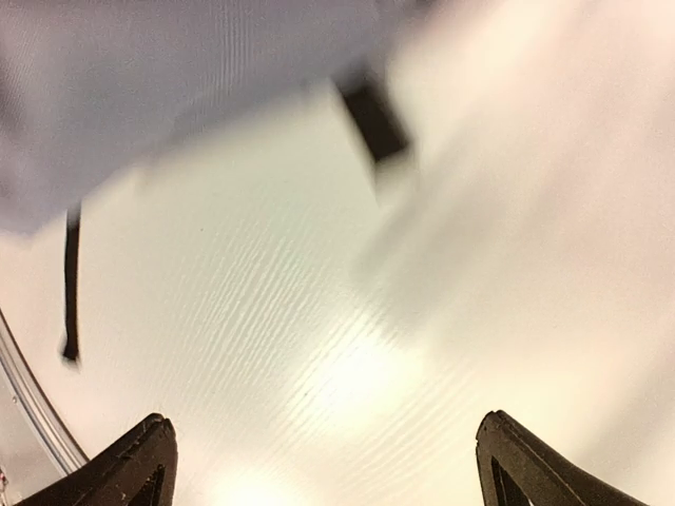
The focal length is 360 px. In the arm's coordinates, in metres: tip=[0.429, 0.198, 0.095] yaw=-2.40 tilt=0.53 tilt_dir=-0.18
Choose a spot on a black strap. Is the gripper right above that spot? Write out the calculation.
Black strap: pixel (71, 350)
Where the gripper would land: (396, 342)
Error right in the image ≈ -0.329 m
Error up in the image ≈ -0.058 m
Image right, in the arm's axes = (cos(yaw), sin(yaw)) = (cos(-2.40), sin(-2.40)) = (-0.737, -0.675)
Image up, in the arm's axes = (-sin(yaw), cos(yaw)) = (0.675, -0.737)
Move = error right * image right + error up * image up = -0.329 * (-0.737, -0.675) + (-0.058) * (0.675, -0.737) = (0.203, 0.265) m
Target = tip + move = (0.429, 0.198) + (0.203, 0.265) = (0.632, 0.463) m
Length of the move = sqrt(0.203^2 + 0.265^2) = 0.334 m
Lined up (within 0.02 m)? 0.334 >= 0.02, so no
